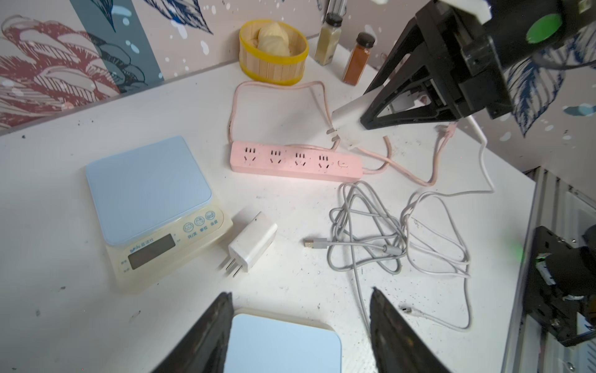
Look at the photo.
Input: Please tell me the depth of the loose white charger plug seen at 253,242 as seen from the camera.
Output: 24.8 centimetres.
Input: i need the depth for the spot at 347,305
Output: 28.3 centimetres.
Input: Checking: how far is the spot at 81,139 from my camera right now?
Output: 33.2 centimetres.
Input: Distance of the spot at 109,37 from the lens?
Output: 37.1 centimetres.
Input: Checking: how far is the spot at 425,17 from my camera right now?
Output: 16.4 centimetres.
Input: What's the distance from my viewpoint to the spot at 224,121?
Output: 41.1 centimetres.
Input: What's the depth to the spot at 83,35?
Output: 34.8 centimetres.
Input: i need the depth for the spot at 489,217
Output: 41.8 centimetres.
